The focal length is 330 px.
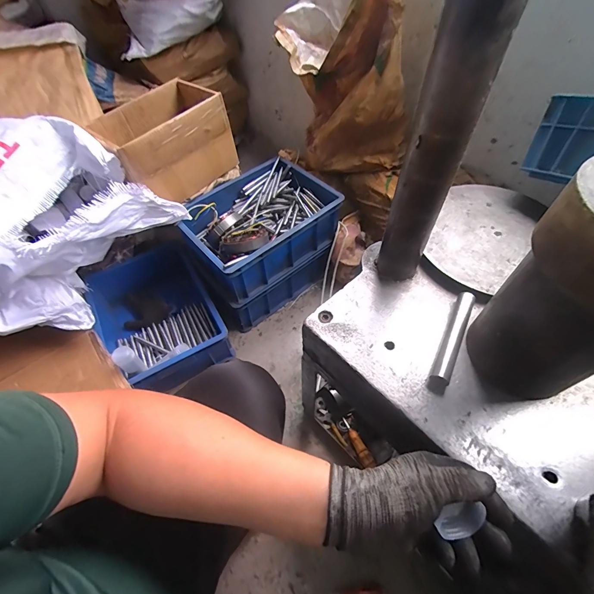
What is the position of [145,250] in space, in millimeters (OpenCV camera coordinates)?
(-467, -142, 1002)

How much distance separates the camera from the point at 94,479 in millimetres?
299

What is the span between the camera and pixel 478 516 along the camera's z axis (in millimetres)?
303

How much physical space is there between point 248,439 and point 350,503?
0.11 m

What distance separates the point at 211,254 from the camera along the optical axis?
2.679 ft

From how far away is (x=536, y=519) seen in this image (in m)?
0.34

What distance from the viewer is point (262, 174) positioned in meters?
1.03

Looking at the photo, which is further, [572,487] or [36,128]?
[36,128]

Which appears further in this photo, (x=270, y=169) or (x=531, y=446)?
(x=270, y=169)

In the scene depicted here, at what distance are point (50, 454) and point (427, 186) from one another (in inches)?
17.67

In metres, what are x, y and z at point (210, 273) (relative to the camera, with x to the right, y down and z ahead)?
(-0.285, -0.076, 1.069)

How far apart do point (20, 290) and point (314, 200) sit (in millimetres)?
783

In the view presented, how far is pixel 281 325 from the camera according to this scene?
3.356 ft

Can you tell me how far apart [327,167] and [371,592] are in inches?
42.07

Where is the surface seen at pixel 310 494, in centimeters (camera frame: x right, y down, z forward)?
(1.2, 17.1, 28.2)

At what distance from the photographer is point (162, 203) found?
2.685 ft

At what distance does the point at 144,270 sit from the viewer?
1029 mm

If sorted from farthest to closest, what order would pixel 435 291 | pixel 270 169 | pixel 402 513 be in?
pixel 270 169 > pixel 435 291 > pixel 402 513

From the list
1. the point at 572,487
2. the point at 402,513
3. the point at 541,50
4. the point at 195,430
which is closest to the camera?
the point at 402,513

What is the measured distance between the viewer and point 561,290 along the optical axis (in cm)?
28.7

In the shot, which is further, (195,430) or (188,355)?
(188,355)

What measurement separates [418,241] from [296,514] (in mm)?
372

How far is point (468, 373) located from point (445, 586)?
0.50 m
